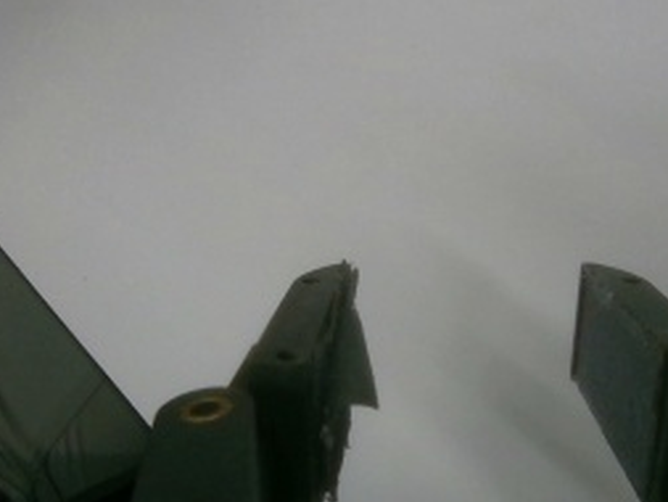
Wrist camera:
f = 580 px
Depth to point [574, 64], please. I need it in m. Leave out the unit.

0.167

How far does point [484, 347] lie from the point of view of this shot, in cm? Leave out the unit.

14.6

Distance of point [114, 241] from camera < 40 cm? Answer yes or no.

Yes.

